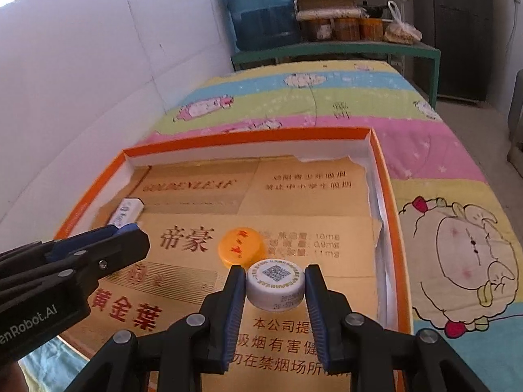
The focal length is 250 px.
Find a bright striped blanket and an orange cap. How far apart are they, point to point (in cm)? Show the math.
Bright striped blanket: at (461, 217), depth ≈ 16.1 cm
Orange cap: at (239, 247), depth ≈ 15.7 cm
Offset in the image plane ≈ 17.5 cm
Depth offset = 16.1 - 15.7 = 0.4 cm
Total distance = √(offset in the image plane² + depth offset²) = √(17.5² + 0.4²) = 17.5 cm
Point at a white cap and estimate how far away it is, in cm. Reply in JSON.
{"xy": [276, 285], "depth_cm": 11.2}
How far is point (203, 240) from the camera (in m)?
0.182
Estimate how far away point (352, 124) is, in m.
0.287
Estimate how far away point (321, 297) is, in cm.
9.4
